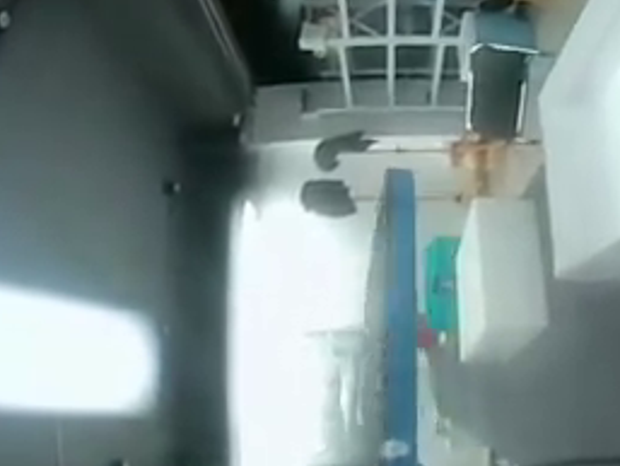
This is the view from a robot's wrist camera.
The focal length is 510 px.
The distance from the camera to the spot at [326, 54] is 16 feet.
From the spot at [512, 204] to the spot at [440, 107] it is 14 feet.
